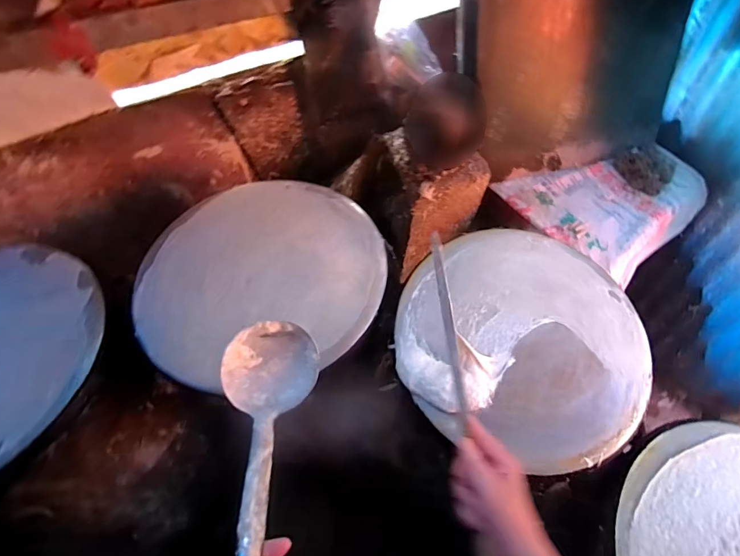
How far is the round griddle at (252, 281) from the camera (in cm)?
65.4
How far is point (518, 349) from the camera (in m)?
0.602
